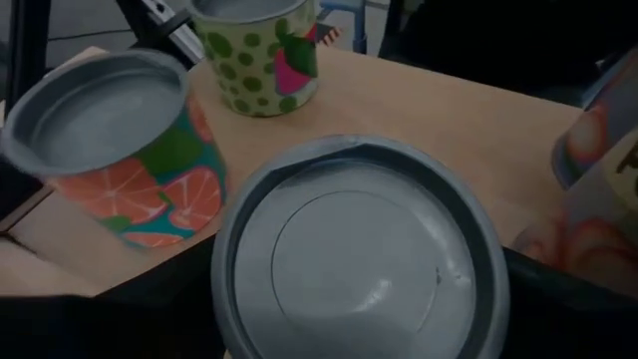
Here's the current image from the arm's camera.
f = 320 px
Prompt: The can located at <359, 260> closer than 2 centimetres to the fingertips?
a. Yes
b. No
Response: b.

